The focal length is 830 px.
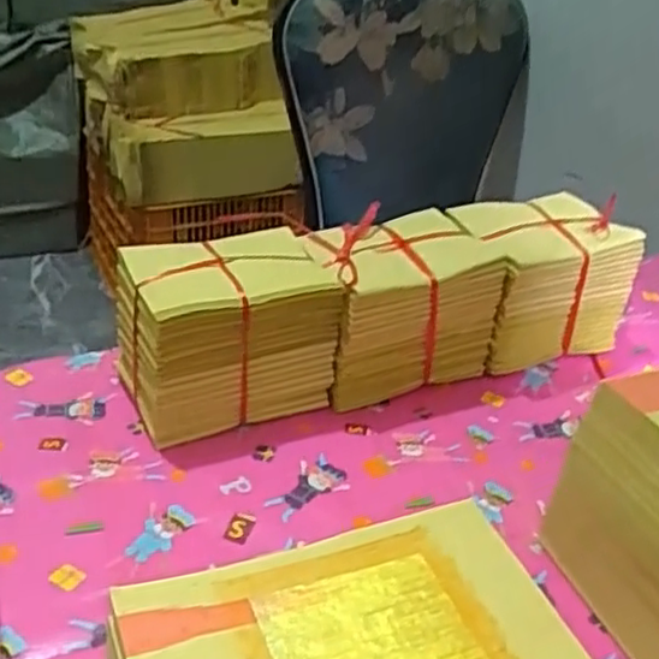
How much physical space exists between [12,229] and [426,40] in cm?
152.5

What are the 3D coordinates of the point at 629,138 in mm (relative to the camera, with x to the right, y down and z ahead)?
(531, -337, 1463)

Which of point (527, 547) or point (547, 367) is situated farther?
point (547, 367)

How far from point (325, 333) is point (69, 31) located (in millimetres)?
1713

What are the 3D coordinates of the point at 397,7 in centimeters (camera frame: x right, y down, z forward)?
(9.7, -46.0, 118.3)

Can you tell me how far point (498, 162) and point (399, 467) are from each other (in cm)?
94.1

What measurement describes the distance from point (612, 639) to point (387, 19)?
91.0 centimetres

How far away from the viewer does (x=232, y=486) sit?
0.65 metres

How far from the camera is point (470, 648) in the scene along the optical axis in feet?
1.45

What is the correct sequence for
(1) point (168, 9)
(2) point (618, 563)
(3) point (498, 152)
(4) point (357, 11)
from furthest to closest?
(1) point (168, 9)
(3) point (498, 152)
(4) point (357, 11)
(2) point (618, 563)

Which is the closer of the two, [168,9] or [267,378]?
[267,378]

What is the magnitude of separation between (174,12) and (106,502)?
153.6cm

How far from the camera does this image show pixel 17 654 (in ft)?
1.69

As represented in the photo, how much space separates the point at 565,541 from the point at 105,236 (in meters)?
1.85

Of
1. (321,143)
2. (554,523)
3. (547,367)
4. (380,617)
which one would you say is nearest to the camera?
(380,617)

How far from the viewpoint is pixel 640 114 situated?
4.726 ft

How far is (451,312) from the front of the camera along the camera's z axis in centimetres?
73.8

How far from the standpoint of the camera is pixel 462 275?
724mm

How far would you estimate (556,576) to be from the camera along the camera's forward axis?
0.60m

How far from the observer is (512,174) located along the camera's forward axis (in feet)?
4.97

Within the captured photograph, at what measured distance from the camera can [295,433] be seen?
27.86 inches

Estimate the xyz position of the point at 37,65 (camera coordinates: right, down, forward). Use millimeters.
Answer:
(-744, -673, 2108)

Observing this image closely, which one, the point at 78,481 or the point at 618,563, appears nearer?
the point at 618,563
